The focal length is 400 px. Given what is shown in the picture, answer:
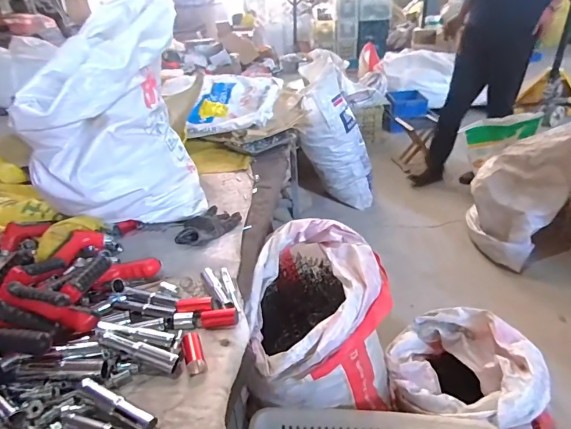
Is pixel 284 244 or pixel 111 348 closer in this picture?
pixel 111 348

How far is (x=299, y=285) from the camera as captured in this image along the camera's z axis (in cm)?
114.5

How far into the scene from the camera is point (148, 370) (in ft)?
2.040

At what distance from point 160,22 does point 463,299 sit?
1470 mm

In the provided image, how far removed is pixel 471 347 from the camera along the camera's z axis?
113.6 centimetres

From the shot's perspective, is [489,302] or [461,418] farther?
[489,302]

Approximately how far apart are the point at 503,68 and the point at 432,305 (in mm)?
1657

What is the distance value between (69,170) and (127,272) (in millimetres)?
287

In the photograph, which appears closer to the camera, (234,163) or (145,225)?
(145,225)

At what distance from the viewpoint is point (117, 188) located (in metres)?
1.000

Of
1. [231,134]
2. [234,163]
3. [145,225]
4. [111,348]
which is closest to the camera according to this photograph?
[111,348]

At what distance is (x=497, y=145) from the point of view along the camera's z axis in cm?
218.3

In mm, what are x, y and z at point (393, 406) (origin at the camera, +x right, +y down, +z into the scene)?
(301, 536, 1082)

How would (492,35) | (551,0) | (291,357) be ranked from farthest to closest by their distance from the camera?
1. (492,35)
2. (551,0)
3. (291,357)

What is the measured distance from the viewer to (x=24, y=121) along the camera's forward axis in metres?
0.846

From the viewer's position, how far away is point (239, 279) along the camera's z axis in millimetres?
839

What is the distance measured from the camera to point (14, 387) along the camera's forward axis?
0.598m

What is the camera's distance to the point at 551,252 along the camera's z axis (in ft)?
6.481

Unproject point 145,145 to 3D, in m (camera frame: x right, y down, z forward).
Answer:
(-0.348, -0.170, 1.016)

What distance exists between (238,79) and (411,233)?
3.852 ft

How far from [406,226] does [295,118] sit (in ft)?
2.865

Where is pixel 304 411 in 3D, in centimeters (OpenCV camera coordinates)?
(4.3, 45.1, 88.9)

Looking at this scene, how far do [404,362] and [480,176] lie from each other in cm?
123.1
